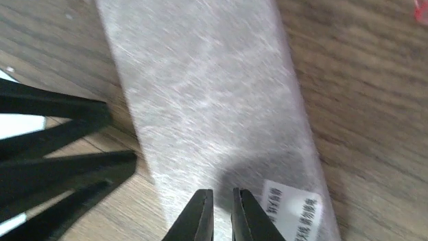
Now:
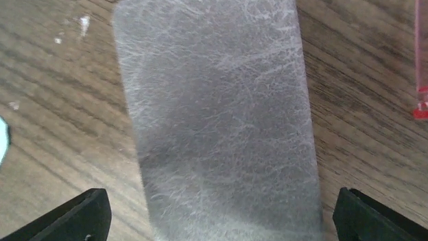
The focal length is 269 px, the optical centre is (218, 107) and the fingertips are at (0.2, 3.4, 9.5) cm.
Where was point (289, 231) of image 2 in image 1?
[270, 148]
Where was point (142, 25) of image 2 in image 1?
out of view
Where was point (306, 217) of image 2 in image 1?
[285, 131]
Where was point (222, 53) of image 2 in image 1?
out of view
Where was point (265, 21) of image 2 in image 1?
out of view
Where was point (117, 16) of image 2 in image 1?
out of view
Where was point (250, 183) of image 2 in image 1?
[225, 103]
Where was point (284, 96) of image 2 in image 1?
[243, 4]
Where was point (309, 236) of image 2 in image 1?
[291, 152]
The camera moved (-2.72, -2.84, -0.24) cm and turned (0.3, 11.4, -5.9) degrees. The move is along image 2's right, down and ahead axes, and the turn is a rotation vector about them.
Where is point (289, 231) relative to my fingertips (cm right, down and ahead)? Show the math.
Same point in image 1: (270, 148)
Lens distortion: small
With the camera's turn undone = (270, 148) rotated by (-0.3, -11.4, 5.9) degrees = (211, 151)
Parallax in y = 151 - 231 = -80 px
Pixels from centre = 151 - 107 = 44 px
Depth = (focal length · move down - pixels from centre · move ahead) / parallax = (269 · (-2.84) - 44 · (-0.24)) / (-80) = (-763.96 - (-10.56)) / (-80) = -753.4 / (-80) = 9.4 cm
Right of the camera = (x - centre x) · depth / focal length = (289 - 218) · 9.4 / 269 = 2.5 cm
Down from the camera = (y - centre y) · depth / focal length = (231 - 107) · 9.4 / 269 = 4.3 cm
Offset = (right, down, depth) - fingertips = (2.5, 4.3, 9.4) - (0.2, 3.4, 9.5) = (2.3, 0.9, -0.1) cm
Would closing now pinch that exact spot? maybe
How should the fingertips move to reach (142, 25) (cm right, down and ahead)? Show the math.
Same point in image 1: out of view, so can't triangulate
Depth ≈ 9.4 cm
Right of the camera = (x - centre x) · depth / focal length = (142 - 218) · 9.4 / 269 = -2.7 cm
Down from the camera = (y - centre y) · depth / focal length = (25 - 107) · 9.4 / 269 = -2.9 cm
Offset = (right, down, depth) - fingertips = (-2.7, -2.9, 9.4) - (0.2, 3.4, 9.5) = (-2.9, -6.3, -0.1) cm
Would closing now pinch that exact spot? no
